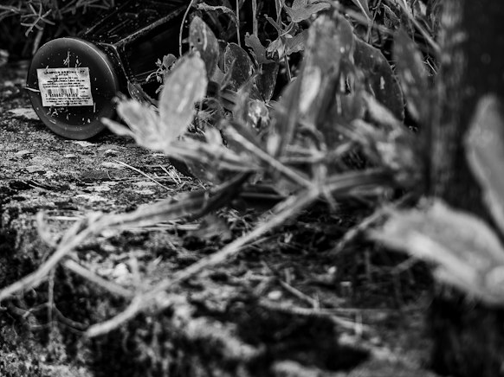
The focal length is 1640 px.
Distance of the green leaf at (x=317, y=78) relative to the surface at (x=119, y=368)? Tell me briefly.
0.108 meters
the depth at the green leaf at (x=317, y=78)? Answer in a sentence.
That's 0.503 meters.
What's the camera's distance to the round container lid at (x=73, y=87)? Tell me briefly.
Somewhere near 0.612 meters.
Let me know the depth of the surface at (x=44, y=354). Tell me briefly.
Estimated at 0.532 meters.
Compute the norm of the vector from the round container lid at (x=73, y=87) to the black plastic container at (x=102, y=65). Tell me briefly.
About 0.017 meters apart.
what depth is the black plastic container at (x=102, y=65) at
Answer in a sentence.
The depth is 0.601 meters.
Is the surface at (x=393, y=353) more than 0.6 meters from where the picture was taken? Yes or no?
No
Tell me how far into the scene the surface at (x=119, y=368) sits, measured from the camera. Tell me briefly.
About 0.505 meters.
